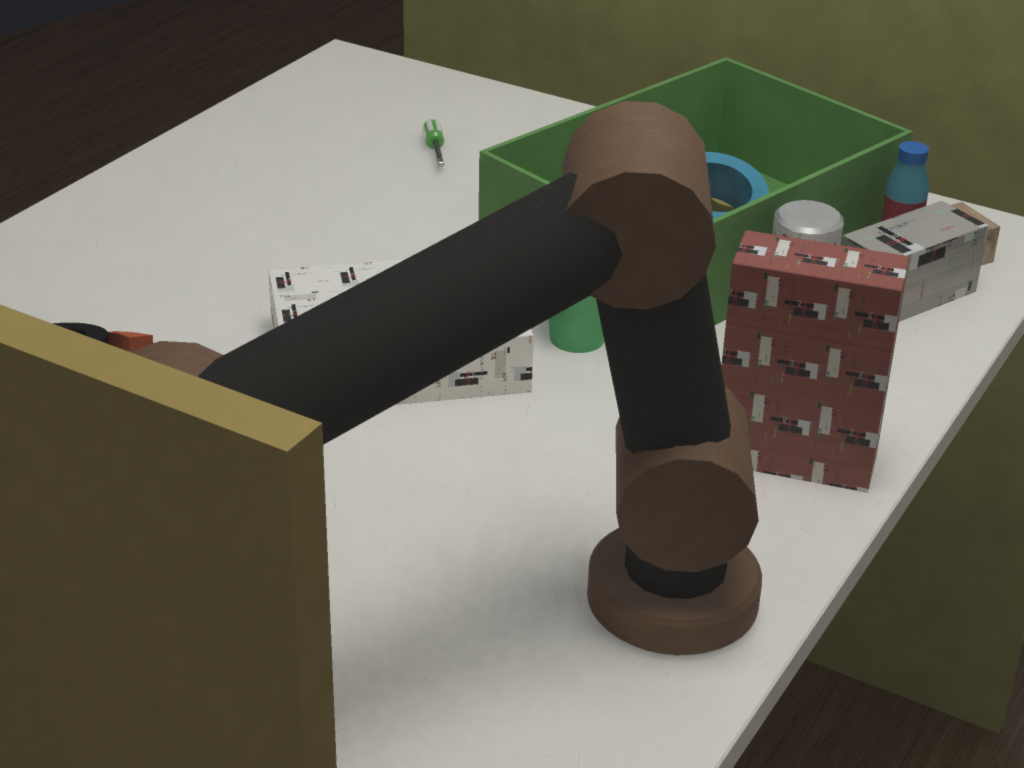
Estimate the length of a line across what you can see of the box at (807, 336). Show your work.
True span: about 20.9 cm
Edges: (785, 476), (823, 242)
Span in pixels = sqrt((823 - 785)^2 + (476 - 242)^2) = 237 px
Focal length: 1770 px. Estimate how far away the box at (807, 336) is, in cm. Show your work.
Distance from the camera = focal length * true span / span in pixels = 1770 * 20.9 / 237 = 156.1 cm
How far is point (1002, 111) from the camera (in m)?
2.117
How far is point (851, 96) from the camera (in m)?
2.209
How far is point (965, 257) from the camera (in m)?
1.783
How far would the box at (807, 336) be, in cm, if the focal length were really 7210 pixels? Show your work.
Distance from the camera = focal length * true span / span in pixels = 7210 * 20.9 / 237 = 635.8 cm
